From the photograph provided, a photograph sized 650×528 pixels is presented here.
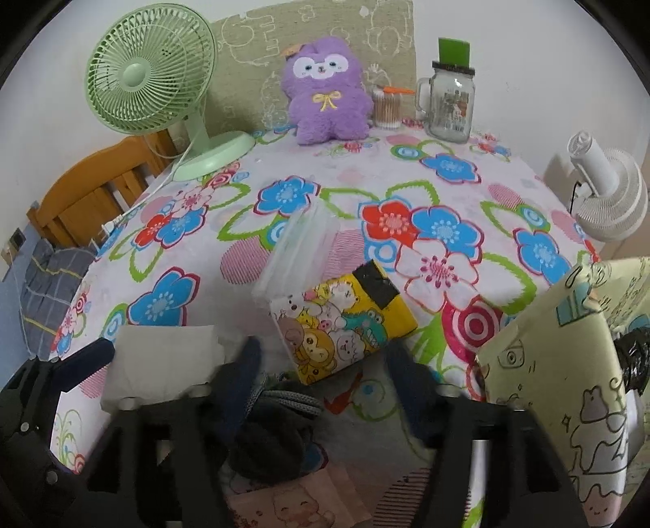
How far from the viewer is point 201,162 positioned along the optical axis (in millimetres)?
350

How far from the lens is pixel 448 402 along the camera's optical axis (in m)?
0.066

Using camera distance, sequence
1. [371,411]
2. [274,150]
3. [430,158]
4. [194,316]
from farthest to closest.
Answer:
1. [274,150]
2. [430,158]
3. [194,316]
4. [371,411]

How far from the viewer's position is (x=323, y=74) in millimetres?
295

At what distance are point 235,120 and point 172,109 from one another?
226mm

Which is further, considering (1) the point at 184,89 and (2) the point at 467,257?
(1) the point at 184,89

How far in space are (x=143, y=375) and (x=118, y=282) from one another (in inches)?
7.06

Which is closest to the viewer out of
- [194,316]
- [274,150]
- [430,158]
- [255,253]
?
[194,316]

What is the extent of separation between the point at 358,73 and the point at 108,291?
485 mm

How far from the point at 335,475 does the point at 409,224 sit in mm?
206

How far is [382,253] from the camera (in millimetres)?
200

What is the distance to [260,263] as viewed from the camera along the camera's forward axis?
21.0 centimetres

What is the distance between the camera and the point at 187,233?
258 mm

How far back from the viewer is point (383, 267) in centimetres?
19.1

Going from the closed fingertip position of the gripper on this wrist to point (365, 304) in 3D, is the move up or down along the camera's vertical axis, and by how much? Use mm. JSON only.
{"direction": "up", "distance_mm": 22}

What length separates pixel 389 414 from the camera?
0.409 feet

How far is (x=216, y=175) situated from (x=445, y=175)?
1.094 ft

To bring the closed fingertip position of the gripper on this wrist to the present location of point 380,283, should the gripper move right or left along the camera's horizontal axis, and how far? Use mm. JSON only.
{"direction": "right", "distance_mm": 33}

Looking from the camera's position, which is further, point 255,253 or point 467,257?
point 255,253

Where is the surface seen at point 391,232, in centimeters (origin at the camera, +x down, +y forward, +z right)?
(-4.1, 21.4, 6.0)

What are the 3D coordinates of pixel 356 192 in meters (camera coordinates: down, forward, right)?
(-0.093, 0.259, 0.037)

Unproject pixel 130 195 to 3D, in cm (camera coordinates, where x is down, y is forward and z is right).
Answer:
(-23.4, 52.8, -54.8)

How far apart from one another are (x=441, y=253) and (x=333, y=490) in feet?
0.617

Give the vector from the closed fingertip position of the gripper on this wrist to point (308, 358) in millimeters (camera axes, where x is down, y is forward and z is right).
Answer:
(7, 1, -9)

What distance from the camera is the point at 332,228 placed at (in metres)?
0.224

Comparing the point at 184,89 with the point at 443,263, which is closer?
the point at 443,263

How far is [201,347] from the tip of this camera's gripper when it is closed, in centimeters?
8.2
